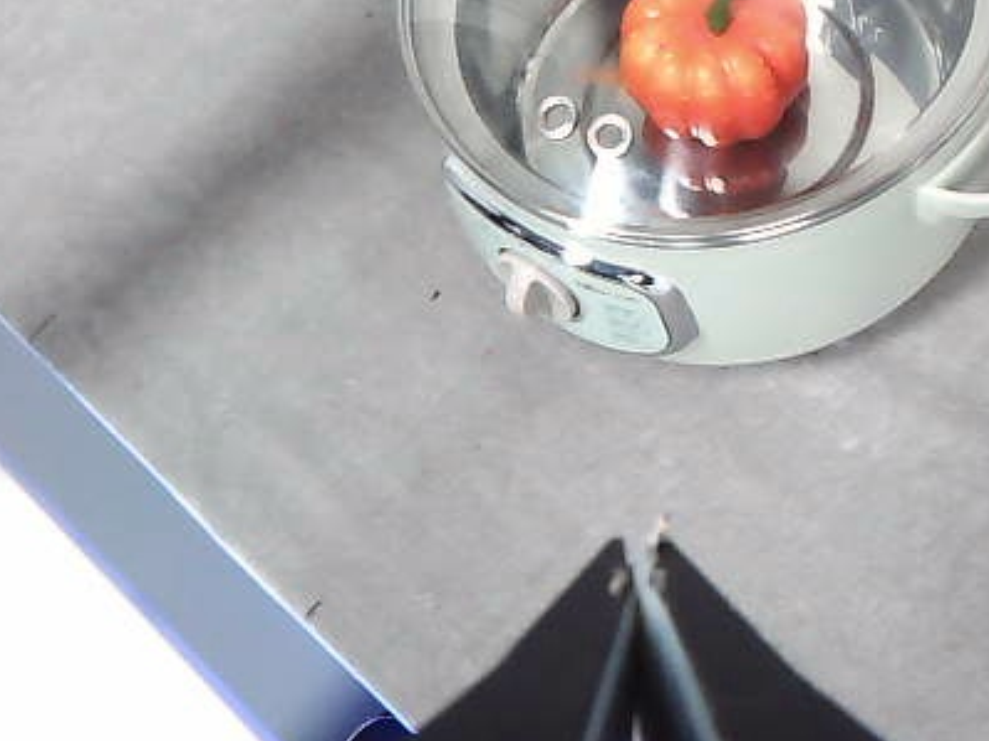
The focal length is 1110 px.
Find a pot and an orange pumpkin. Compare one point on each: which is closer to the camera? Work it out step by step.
Pot: pixel (623, 231), depth ~ 39.3 cm
Orange pumpkin: pixel (710, 55), depth ~ 45.5 cm
Depths: 39.3 < 45.5
Closer to the camera: pot
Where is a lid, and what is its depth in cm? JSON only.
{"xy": [764, 95], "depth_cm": 46.6}
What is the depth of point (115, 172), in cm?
61.0
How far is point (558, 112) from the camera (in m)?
0.52
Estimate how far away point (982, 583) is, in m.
0.46
